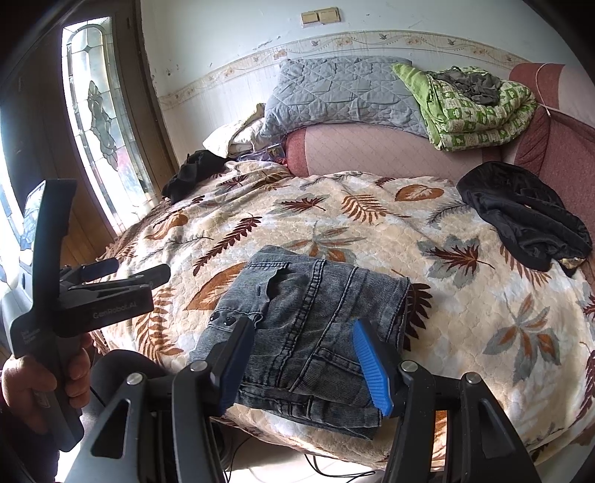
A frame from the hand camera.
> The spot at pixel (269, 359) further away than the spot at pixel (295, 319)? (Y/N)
N.
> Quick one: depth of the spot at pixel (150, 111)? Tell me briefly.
Depth: 92.9 cm.
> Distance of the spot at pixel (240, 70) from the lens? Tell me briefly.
82.3 cm from the camera.
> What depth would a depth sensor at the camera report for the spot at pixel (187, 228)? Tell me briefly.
Around 58.5 cm.
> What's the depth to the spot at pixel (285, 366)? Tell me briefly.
18.6 cm.
